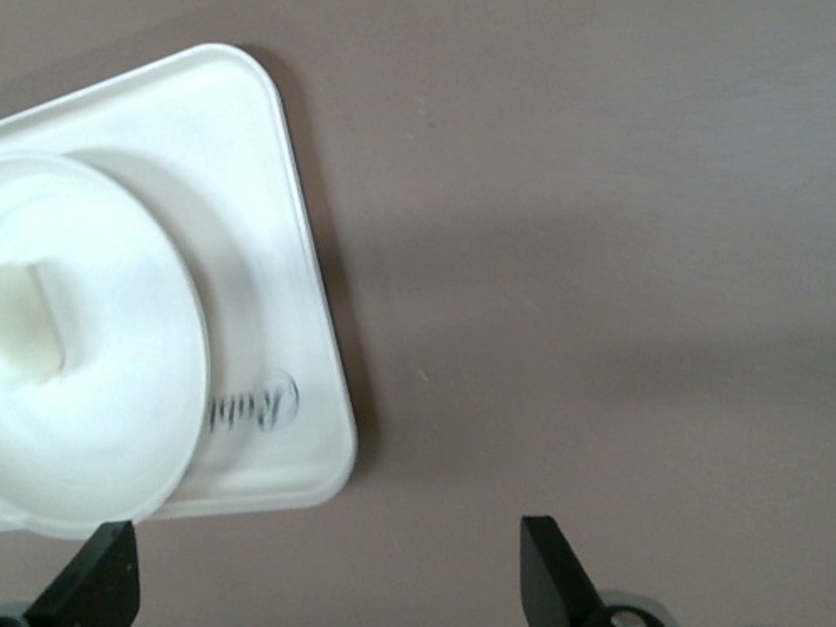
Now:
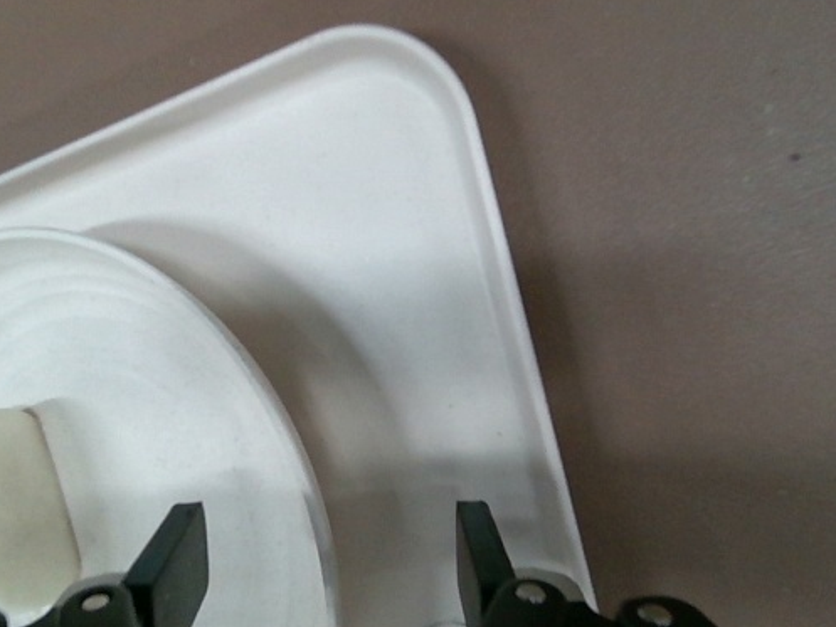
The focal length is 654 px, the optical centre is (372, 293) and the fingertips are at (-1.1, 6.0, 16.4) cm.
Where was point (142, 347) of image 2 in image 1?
[99, 227]
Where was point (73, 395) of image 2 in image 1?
[56, 256]
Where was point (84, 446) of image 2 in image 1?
[66, 285]
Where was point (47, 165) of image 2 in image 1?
[36, 113]
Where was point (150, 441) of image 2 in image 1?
[105, 282]
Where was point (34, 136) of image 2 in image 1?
[24, 92]
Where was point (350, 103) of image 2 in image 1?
[216, 86]
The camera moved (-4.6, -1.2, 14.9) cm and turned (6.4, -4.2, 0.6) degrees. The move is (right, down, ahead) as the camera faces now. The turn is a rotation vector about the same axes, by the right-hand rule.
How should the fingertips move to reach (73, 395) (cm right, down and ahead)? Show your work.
Same point in image 1: (56, 256)
Lens distortion: small
Corrected for the turn = (56, 256) rotated by (-6.4, 4.2, -0.6) degrees = (113, 332)
Parallax in y = 332 − 395 = -63 px
Pixels from centre = 332 − 293 = 39 px
Depth = (focal length × move down − pixels from centre × move ahead) / parallax = (654 × (-1.2) − 39 × 14.9) / (-63) = (-784.8 − 581.1) / (-63) = -1365.9 / (-63) = 21.7 cm
Right of the camera = (x − centre x) × depth / focal length = (73 − 372) × 21.7 / 654 = -9.9 cm
Down from the camera = (y − centre y) × depth / focal length = (395 − 293) × 21.7 / 654 = 3.4 cm
Offset = (right, down, depth) − fingertips = (-9.9, 3.4, 21.7) − (-1.1, 6.0, 16.4) = (-8.8, -2.6, 5.3) cm
Between the fingers? no
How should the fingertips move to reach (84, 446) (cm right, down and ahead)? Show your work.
Same point in image 1: (66, 285)
Lens distortion: small
Corrected for the turn = (66, 285) rotated by (-6.4, 4.2, -0.6) degrees = (122, 360)
Parallax in y = 360 − 446 = -86 px
Pixels from centre = 360 − 293 = 67 px
Depth = (focal length × move down − pixels from centre × move ahead) / parallax = (654 × (-1.2) − 67 × 14.9) / (-86) = (-784.8 − 998.3) / (-86) = -1783.1 / (-86) = 20.7 cm
Right of the camera = (x − centre x) × depth / focal length = (84 − 372) × 20.7 / 654 = -9.1 cm
Down from the camera = (y − centre y) × depth / focal length = (446 − 293) × 20.7 / 654 = 4.8 cm
Offset = (right, down, depth) − fingertips = (-9.1, 4.8, 20.7) − (-1.1, 6.0, 16.4) = (-8.0, -1.2, 4.3) cm
Between the fingers? no
